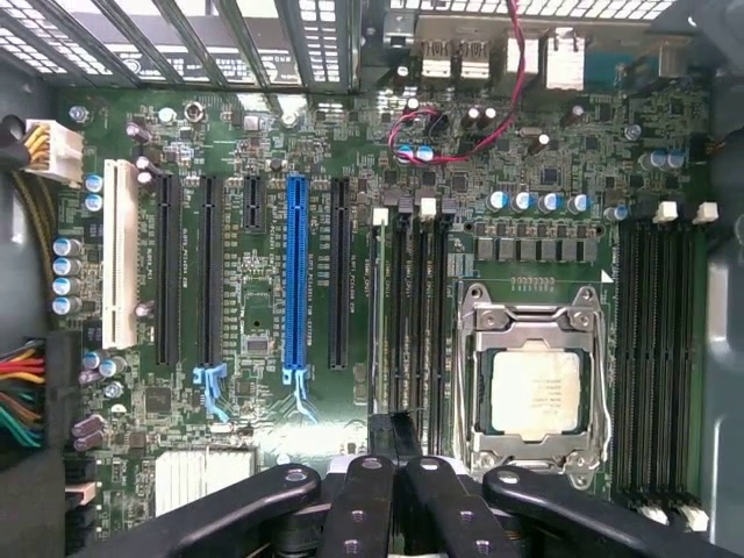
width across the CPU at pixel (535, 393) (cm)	4.4
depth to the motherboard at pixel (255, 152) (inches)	8.7
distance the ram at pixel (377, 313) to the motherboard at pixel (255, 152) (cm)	9.7
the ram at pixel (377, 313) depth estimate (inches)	8.8
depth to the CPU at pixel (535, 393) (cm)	22.1
